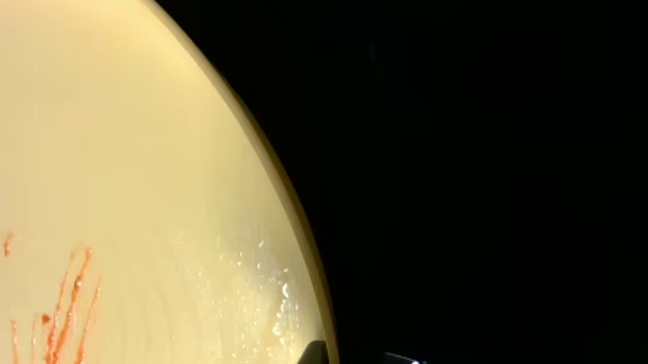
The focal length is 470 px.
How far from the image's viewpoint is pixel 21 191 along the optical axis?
128 mm

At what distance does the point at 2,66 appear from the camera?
12.4cm

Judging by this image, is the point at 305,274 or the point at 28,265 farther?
the point at 28,265

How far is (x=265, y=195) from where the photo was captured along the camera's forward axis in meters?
0.11

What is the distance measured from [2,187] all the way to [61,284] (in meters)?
0.03

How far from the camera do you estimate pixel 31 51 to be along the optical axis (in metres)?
0.12

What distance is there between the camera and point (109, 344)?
12.8 centimetres

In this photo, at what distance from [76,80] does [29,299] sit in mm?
64

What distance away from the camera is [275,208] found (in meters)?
0.11

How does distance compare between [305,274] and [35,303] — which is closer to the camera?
[305,274]

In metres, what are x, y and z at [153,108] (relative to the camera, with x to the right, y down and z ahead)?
(-0.040, -0.017, 0.114)

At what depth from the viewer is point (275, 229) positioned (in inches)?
4.32

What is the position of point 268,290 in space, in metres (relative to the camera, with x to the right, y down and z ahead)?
(-0.013, 0.026, 0.111)

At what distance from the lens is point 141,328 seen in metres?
0.12

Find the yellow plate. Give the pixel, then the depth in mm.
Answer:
(91, 166), 121 mm

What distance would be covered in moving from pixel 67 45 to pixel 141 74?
21 millimetres

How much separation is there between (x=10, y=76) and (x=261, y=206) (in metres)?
0.07

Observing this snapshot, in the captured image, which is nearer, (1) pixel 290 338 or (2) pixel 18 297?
(1) pixel 290 338
